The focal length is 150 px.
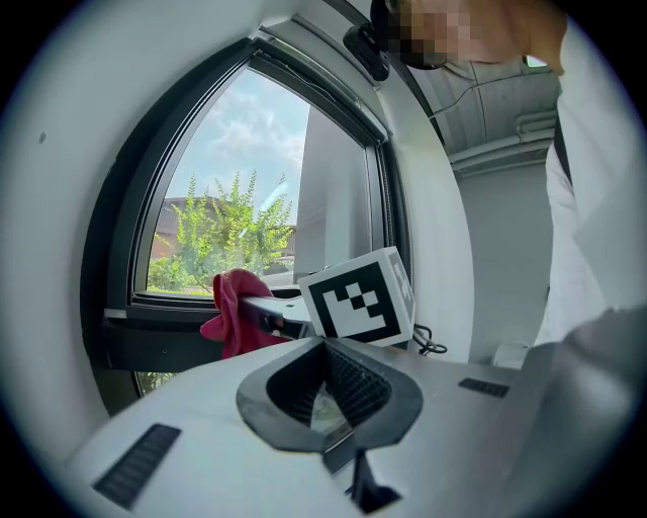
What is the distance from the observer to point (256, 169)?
13.68 inches

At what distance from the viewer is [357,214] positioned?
0.654 metres

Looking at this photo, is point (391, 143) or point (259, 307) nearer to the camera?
point (259, 307)

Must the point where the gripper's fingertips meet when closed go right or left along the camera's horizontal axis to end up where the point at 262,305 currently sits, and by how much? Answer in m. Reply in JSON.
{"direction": "left", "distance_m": 0.069}

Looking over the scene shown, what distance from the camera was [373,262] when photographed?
9.2cm

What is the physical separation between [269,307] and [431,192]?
0.678 meters

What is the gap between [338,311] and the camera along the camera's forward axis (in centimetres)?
9.9

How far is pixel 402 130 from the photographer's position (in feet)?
1.920

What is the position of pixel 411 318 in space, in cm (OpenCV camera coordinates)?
(6.6, 4.2, 9.7)

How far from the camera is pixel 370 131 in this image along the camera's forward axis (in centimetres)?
56.8

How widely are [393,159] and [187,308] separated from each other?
34.44 inches

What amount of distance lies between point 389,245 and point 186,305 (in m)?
0.605

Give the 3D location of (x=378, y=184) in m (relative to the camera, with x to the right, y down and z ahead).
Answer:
(0.251, -0.334, 0.601)

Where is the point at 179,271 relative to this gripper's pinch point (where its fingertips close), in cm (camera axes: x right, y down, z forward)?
(-30.5, -3.1, 14.1)

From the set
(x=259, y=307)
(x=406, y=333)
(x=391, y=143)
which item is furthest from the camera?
(x=391, y=143)

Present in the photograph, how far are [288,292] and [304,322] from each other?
9.6 centimetres

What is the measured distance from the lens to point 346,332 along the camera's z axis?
97 mm

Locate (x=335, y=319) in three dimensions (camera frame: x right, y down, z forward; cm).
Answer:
(1.0, 4.0, 9.9)

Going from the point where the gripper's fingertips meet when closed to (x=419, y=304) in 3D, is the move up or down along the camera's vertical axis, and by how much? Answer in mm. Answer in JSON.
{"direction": "down", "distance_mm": 108}

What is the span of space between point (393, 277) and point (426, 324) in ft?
1.805

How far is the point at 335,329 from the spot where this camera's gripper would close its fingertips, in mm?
12

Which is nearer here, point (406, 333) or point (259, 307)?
point (406, 333)

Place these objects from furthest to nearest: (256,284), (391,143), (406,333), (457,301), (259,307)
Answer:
1. (391,143)
2. (457,301)
3. (256,284)
4. (259,307)
5. (406,333)

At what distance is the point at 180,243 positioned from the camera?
256 mm

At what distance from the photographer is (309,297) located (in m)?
0.104

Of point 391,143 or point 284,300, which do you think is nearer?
point 284,300

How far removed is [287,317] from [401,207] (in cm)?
62.9
